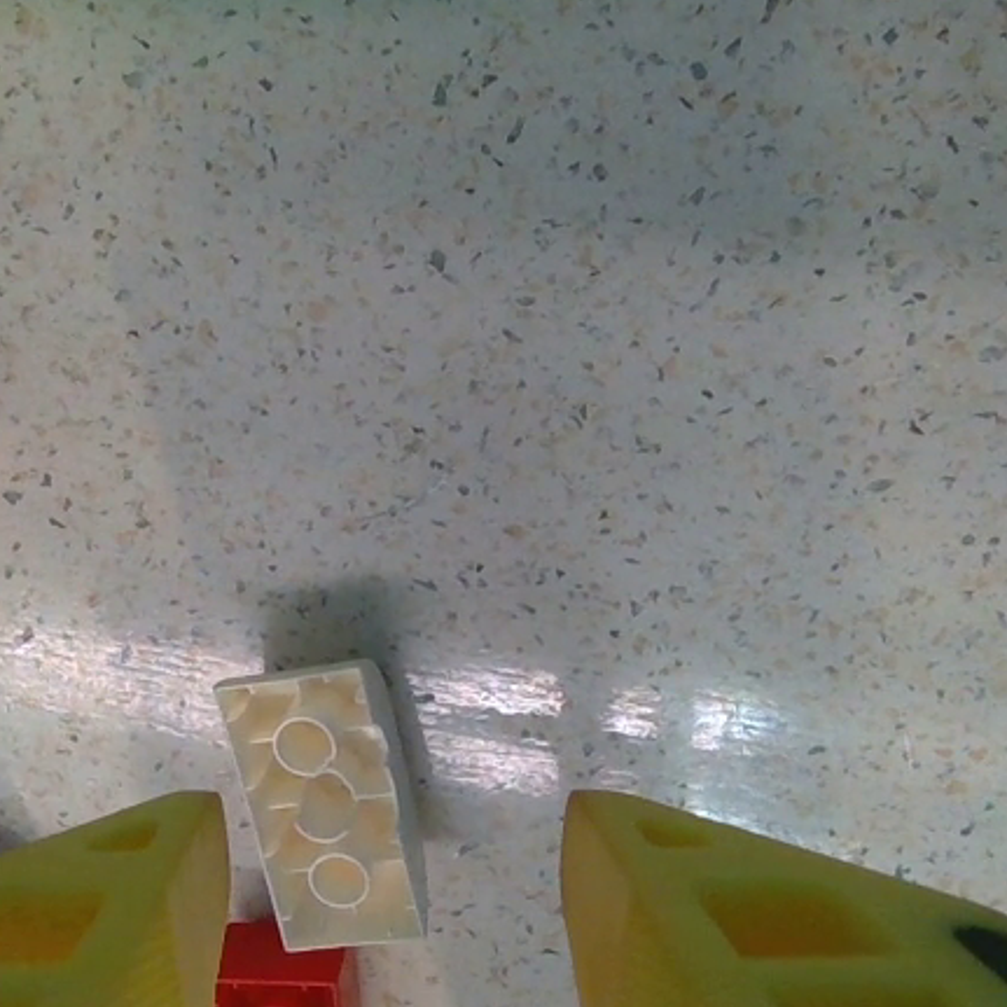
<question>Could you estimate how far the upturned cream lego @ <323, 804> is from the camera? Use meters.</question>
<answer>0.193</answer>
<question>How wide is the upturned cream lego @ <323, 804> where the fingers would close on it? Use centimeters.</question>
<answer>3.5</answer>
